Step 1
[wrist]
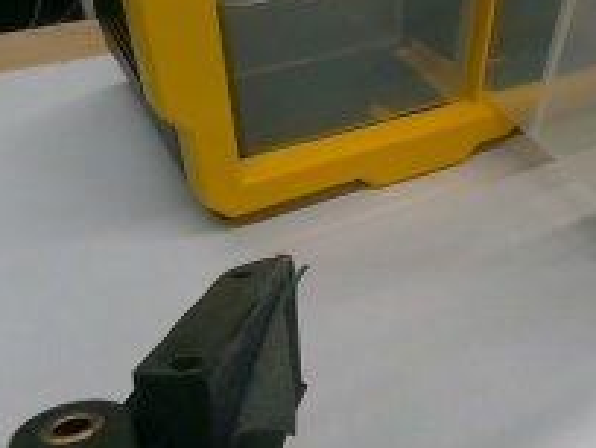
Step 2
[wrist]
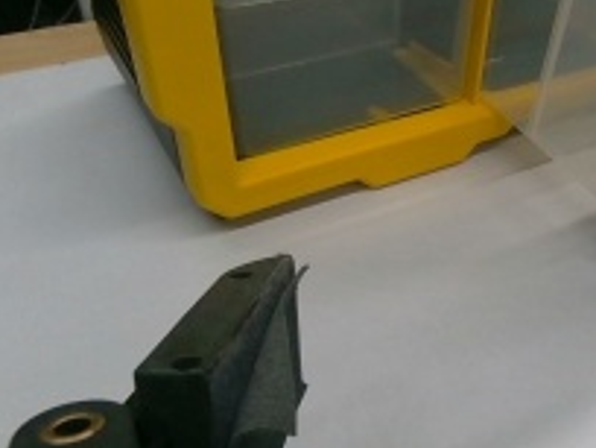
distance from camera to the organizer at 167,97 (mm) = 228
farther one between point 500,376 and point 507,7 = point 507,7
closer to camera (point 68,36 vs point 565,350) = point 565,350
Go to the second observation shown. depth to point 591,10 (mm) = 221
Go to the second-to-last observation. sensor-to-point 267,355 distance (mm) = 89
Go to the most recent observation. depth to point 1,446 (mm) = 203
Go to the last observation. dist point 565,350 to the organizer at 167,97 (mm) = 163
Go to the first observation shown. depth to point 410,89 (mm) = 284
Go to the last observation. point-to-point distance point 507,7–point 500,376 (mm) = 156
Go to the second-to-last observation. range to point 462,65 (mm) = 288
